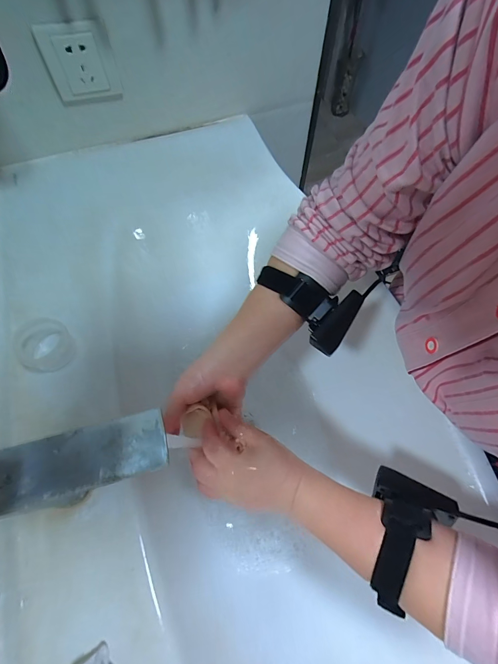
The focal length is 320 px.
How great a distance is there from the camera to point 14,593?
0.287 metres

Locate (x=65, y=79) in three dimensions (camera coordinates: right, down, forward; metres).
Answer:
(-0.258, -0.356, 0.449)

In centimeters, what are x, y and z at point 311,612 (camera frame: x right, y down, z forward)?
(7.2, 31.9, 36.3)

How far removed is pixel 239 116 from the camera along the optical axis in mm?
575

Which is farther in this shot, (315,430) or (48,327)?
(315,430)

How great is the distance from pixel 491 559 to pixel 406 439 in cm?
17.9

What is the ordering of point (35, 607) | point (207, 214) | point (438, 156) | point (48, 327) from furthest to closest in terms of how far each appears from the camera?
point (207, 214), point (48, 327), point (35, 607), point (438, 156)

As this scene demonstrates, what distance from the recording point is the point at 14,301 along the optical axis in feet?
1.366

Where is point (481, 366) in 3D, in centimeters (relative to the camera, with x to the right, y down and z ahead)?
(18.9, 2.8, 26.0)

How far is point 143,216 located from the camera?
49.4 cm

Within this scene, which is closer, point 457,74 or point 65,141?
point 457,74

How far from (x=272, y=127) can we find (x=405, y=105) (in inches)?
18.74

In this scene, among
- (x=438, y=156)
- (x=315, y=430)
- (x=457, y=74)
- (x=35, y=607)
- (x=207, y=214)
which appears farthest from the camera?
(x=207, y=214)

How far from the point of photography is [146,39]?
43.9 centimetres

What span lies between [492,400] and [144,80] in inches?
24.51

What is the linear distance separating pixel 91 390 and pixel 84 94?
0.435m

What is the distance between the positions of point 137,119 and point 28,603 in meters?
0.652

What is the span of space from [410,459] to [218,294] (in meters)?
0.366

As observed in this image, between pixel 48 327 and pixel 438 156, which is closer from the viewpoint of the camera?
pixel 438 156

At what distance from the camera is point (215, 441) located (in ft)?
1.033

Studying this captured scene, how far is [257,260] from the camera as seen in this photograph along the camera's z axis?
1.812ft

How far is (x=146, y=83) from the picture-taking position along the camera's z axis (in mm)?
507

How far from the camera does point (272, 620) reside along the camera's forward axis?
35.6 cm
